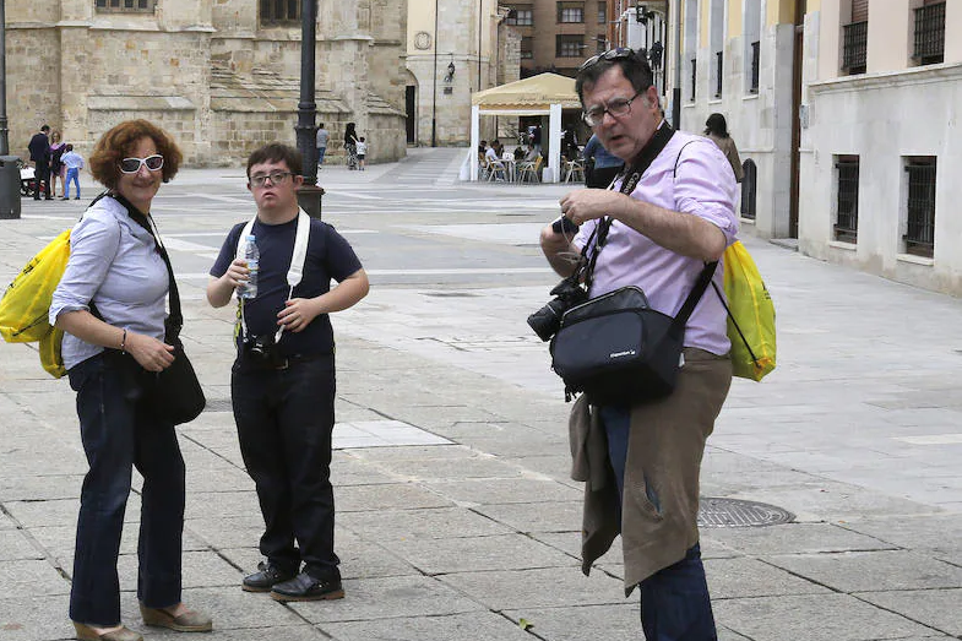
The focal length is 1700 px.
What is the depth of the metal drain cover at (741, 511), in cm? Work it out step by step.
Opposite edges: (699, 517), (795, 516)
Physical size ≈ 39.5 cm
Apparent size = √((795 − 699)² + (517 − 516)²) = 96 px
Distance from the camera = focal length × physical size ÷ apparent size = 1700 × 39.5 ÷ 96 = 699.5 cm
